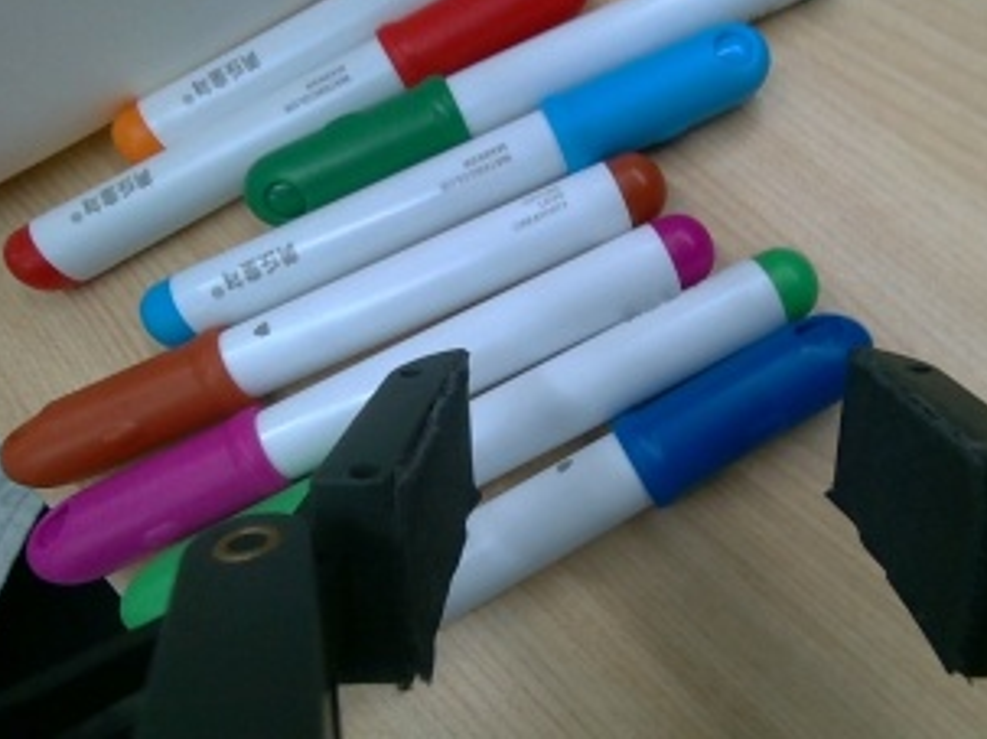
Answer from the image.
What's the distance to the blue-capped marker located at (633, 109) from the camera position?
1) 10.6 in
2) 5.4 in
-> 2
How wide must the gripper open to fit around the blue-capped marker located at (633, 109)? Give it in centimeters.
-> 1.4 cm
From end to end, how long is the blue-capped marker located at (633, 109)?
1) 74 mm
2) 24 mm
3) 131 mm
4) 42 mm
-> 3
